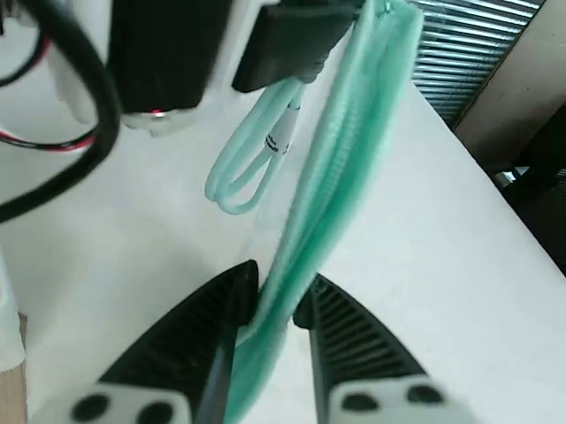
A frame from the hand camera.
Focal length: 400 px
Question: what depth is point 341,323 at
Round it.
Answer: 4 inches.

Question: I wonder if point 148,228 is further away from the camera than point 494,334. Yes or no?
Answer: No.

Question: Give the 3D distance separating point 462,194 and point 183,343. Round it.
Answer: 17 inches.

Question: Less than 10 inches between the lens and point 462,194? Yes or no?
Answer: No.

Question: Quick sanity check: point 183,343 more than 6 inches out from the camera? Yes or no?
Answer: No.

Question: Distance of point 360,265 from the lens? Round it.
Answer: 13 inches.

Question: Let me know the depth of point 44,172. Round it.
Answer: 11 inches.

